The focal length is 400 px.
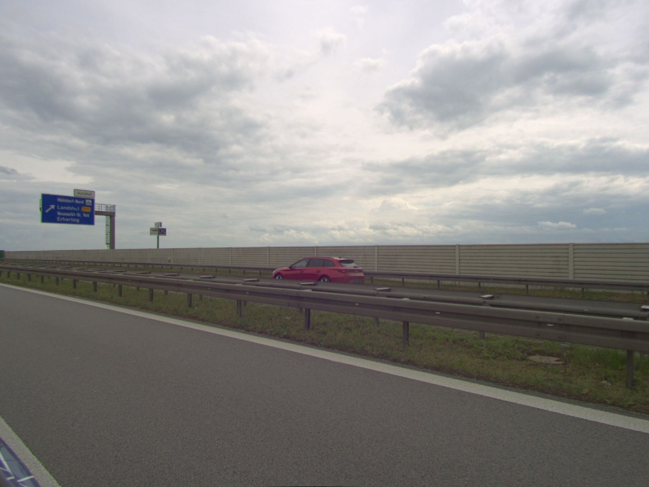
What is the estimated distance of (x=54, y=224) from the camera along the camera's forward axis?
1937 inches

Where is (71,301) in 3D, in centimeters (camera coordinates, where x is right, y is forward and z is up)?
(-750, 1180, -167)

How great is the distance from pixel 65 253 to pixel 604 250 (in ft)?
228

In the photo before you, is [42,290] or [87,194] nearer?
[42,290]

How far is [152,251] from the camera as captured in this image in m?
43.8

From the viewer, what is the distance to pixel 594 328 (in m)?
4.34

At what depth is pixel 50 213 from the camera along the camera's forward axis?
161 feet

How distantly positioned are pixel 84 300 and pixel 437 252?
16.3 meters

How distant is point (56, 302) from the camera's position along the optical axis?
37.0 ft

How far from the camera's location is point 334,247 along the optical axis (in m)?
26.4

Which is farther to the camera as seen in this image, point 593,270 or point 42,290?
point 593,270

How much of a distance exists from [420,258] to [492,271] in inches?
153

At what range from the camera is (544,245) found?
1823 cm

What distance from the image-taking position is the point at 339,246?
1053 inches

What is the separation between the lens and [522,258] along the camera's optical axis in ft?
61.8

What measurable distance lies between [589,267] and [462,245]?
5.47m

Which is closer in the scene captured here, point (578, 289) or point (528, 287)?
point (578, 289)

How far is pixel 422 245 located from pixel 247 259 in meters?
15.6

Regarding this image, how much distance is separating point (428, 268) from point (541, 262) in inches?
209

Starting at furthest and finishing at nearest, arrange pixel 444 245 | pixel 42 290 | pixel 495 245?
pixel 444 245
pixel 495 245
pixel 42 290

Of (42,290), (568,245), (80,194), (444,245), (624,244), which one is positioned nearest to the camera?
(42,290)

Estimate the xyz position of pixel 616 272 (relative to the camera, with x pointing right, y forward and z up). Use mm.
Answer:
(11672, 16516, -1142)

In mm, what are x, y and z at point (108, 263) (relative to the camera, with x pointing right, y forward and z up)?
(-27835, 51294, -2510)
